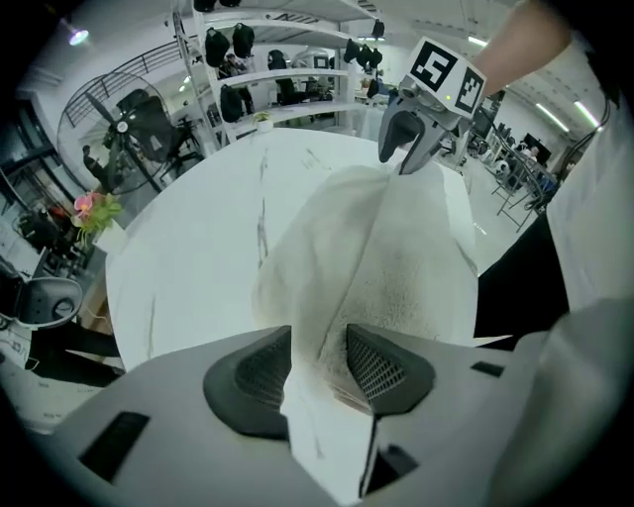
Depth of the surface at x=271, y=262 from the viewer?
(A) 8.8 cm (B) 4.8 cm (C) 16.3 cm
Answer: (C)
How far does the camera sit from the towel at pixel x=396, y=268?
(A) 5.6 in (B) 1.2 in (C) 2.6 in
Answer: (A)
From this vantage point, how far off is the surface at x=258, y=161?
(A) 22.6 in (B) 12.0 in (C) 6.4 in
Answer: (B)
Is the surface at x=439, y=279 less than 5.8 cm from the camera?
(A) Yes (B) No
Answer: (B)
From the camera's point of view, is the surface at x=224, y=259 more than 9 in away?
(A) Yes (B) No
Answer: (B)
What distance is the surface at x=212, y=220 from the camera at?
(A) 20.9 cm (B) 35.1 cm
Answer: (A)
